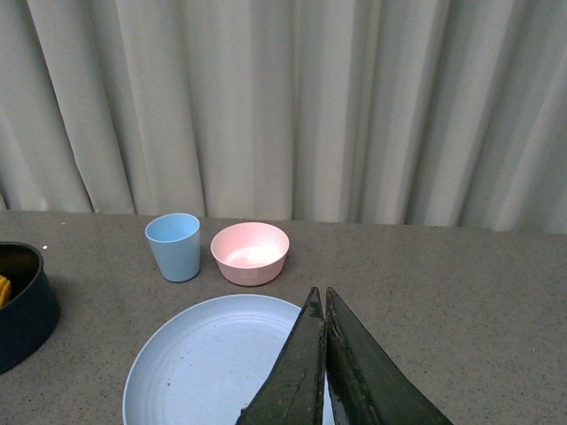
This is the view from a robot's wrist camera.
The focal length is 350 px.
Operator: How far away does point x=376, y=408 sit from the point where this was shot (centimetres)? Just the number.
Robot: 6.0
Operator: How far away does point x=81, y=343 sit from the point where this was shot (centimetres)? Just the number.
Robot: 43.4
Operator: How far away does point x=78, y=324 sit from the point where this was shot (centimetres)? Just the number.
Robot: 46.0
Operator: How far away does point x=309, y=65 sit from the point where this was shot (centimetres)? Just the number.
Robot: 56.7
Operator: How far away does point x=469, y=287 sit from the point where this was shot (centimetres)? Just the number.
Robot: 52.3
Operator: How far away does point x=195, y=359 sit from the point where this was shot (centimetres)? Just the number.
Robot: 40.6
